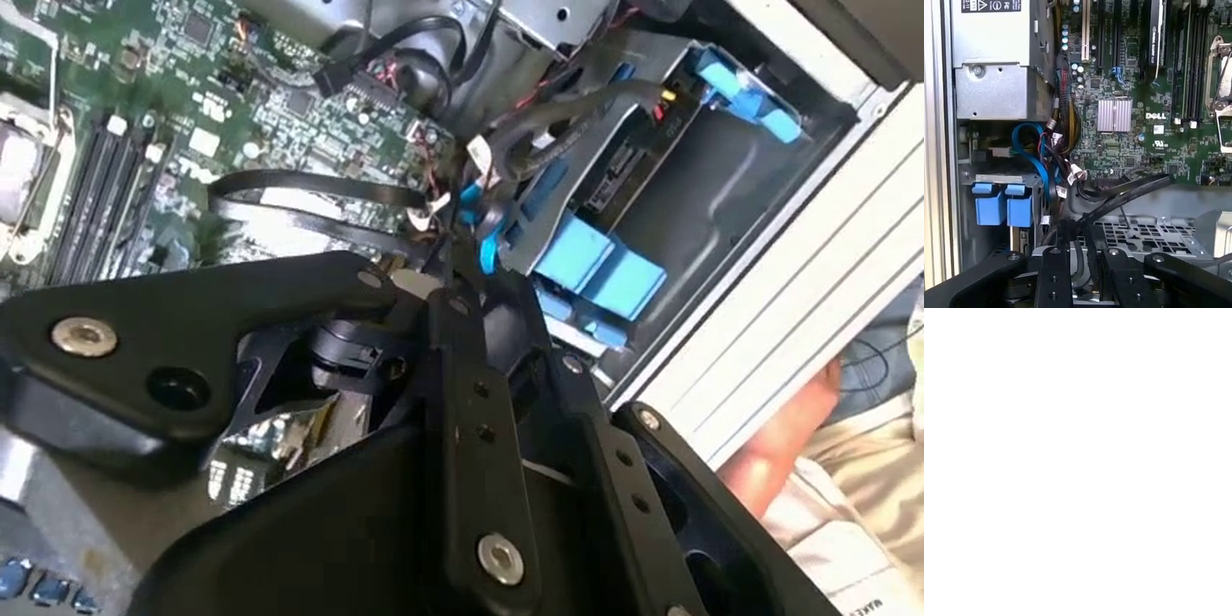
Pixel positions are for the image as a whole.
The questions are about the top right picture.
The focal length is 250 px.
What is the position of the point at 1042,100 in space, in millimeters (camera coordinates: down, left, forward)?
(-59, 39, 280)

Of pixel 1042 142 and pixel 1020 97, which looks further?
pixel 1042 142

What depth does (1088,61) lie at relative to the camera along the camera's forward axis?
13.19 inches

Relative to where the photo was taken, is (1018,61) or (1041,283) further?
(1018,61)

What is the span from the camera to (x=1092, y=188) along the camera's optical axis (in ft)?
1.18

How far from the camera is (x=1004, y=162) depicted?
28.1 centimetres

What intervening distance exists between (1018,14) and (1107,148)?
0.678 ft

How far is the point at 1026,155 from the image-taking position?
11.06 inches

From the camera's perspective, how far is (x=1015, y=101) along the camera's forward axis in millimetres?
207

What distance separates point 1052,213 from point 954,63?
0.17 m

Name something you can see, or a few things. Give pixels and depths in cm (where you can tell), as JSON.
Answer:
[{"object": "black wire", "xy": [1129, 194]}, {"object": "curled blue cable", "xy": [1017, 139]}, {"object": "perforated grey panel", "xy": [1141, 233], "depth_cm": 34.0}]

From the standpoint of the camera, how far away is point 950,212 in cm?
21.8

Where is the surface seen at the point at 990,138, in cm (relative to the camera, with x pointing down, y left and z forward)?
(-1.7, 9.4, 26.5)

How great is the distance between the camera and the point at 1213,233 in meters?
0.28

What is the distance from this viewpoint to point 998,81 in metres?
0.21

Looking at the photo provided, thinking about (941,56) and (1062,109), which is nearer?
(1062,109)

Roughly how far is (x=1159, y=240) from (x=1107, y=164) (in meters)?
0.12

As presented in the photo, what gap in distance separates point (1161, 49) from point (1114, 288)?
24.9cm
